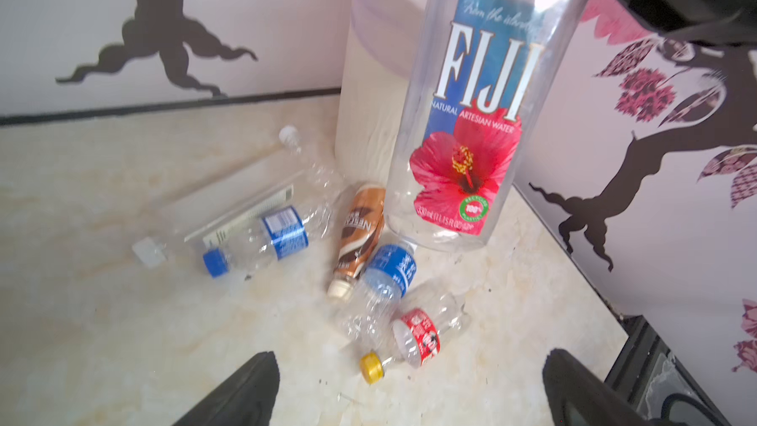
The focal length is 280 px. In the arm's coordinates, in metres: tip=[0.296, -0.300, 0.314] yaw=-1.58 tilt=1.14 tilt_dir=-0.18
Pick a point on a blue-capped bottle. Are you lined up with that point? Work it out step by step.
Blue-capped bottle: at (271, 237)
Where the gripper would land if lowered straight down: (313, 415)
Gap right in the picture ≈ -0.088 m
Gap up in the picture ≈ 0.166 m
Picture right, in the arm's axes = (cos(yaw), sin(yaw)) = (cos(-1.58), sin(-1.58)) = (-0.009, -1.000)
Picture up, in the arm's axes = (-sin(yaw), cos(yaw)) = (1.000, -0.009)
Move = gap right · picture right + gap up · picture up = -0.088 · (-0.009, -1.000) + 0.166 · (1.000, -0.009) = (0.167, 0.087) m
New position = tip + move = (0.296, -0.300) + (0.167, 0.087) = (0.463, -0.213) m
Distance to move = √(0.167² + 0.087²) = 0.188 m
Lined up (within 0.02 m)? 0.188 ≥ 0.02, so no
